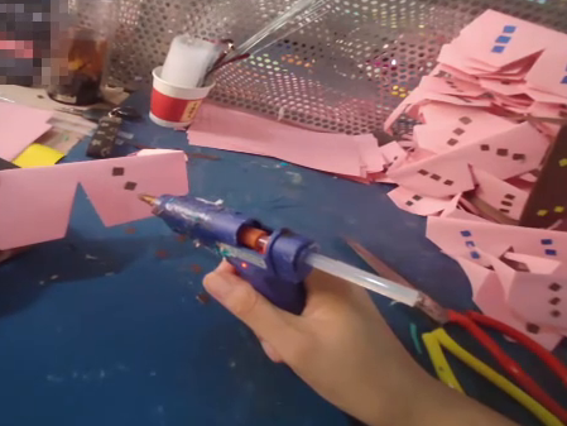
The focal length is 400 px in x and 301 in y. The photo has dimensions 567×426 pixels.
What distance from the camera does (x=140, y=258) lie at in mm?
292

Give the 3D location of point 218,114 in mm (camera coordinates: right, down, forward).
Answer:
(-83, -168, 492)

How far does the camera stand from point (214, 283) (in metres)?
0.234

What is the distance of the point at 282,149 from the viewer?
1.561 ft

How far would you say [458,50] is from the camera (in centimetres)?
39.6

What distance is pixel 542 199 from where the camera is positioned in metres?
0.389

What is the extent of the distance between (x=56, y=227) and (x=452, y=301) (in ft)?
1.076

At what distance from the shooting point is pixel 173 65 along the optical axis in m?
0.361

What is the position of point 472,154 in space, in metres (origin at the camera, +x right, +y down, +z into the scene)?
(0.178, -0.078, 0.415)

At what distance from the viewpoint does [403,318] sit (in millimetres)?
350

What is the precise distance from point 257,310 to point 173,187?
0.374 ft

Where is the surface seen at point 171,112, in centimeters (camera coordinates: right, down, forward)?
(-12.6, -14.8, 41.9)

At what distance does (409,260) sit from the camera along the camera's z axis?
407mm

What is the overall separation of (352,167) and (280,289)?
299mm

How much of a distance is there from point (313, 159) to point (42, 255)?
1.056 ft

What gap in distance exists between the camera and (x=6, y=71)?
0.395 meters
